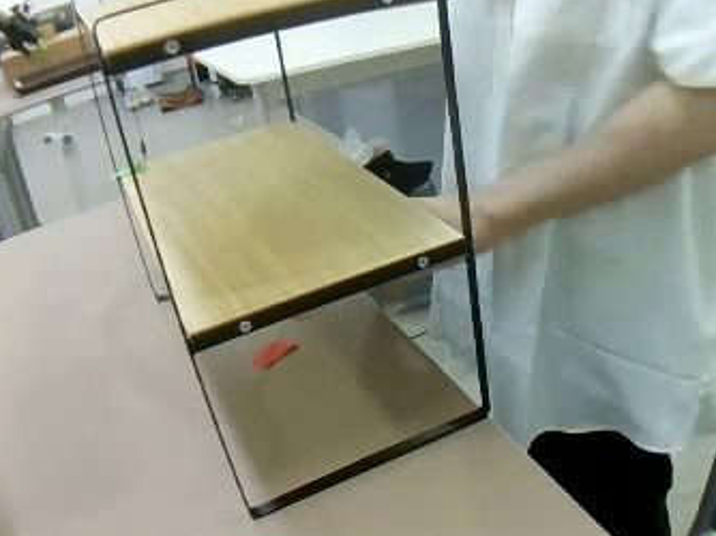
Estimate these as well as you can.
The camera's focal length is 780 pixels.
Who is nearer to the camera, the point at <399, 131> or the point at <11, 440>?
the point at <11, 440>
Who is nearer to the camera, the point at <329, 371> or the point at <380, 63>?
the point at <329, 371>
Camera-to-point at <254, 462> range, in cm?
approximately 60.9 centimeters
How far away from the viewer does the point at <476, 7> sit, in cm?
approximately 69.2 centimeters
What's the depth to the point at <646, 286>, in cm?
approximately 63.0 centimeters
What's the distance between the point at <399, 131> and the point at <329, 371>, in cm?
approximately 212.8 centimeters
